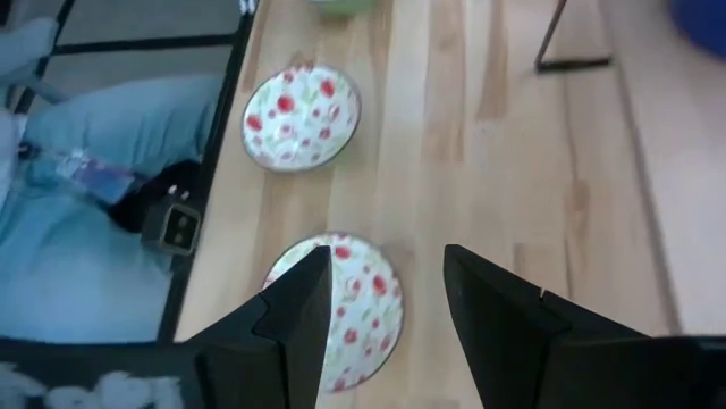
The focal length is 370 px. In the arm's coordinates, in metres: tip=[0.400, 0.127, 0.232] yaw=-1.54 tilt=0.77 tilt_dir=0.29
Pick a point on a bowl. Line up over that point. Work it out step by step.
Bowl: pixel (301, 118)
Where the gripper would land: (439, 321)
Gap right in the image ≈ -0.132 m
Gap up in the image ≈ 0.214 m
Image right, in the arm's axes = (cos(yaw), sin(yaw)) = (cos(-1.54), sin(-1.54)) = (0.031, -1.000)
Image up, in the arm's axes = (-sin(yaw), cos(yaw)) = (1.000, 0.031)
Move = gap right · image right + gap up · image up = -0.132 · (0.031, -1.000) + 0.214 · (1.000, 0.031) = (0.210, 0.139) m
Goal = tip + move = (0.400, 0.127) + (0.210, 0.139) = (0.610, 0.266) m
Distance to move = √(0.210² + 0.139²) = 0.252 m
Lined up before moving (within 0.02 m)? 0.252 ≥ 0.02, so no
